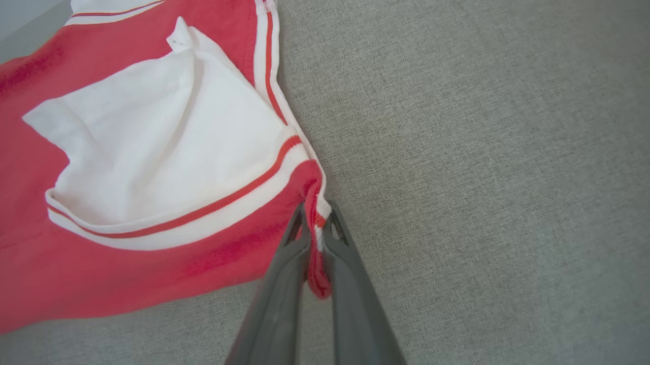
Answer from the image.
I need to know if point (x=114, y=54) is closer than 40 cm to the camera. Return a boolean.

true

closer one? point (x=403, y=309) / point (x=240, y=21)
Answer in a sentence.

Point (x=403, y=309) is closest.

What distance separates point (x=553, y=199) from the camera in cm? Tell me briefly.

Roughly 11.7 cm from the viewpoint.

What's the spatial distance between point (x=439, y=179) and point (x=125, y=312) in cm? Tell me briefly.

Looks like 19.2 cm.

